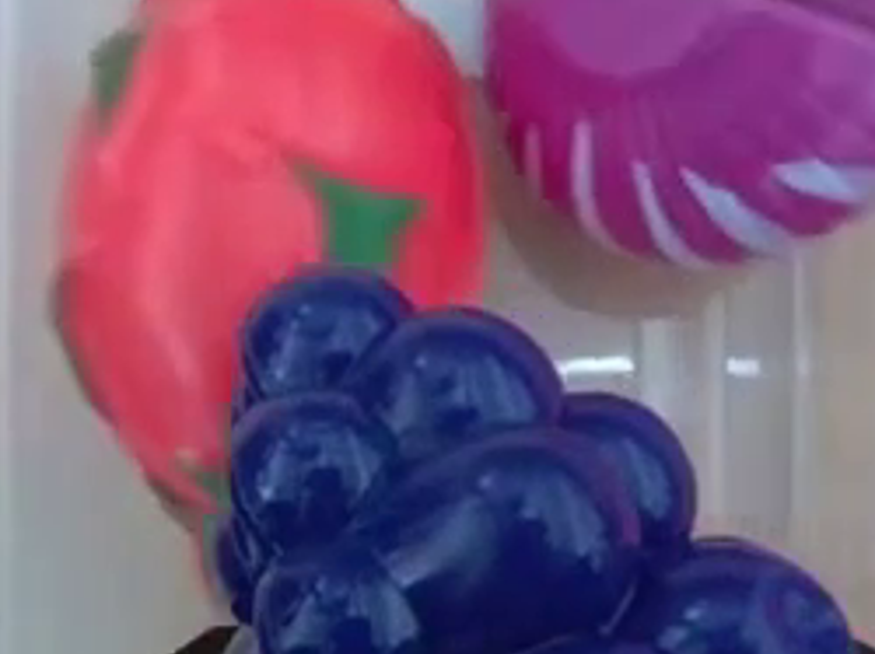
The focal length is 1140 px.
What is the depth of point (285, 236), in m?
0.107
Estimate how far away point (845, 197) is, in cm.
11.4
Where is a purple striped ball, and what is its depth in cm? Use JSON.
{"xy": [733, 19], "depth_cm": 10.8}
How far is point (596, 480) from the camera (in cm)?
7.4
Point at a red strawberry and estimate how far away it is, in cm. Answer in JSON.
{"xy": [264, 194], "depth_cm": 10.7}
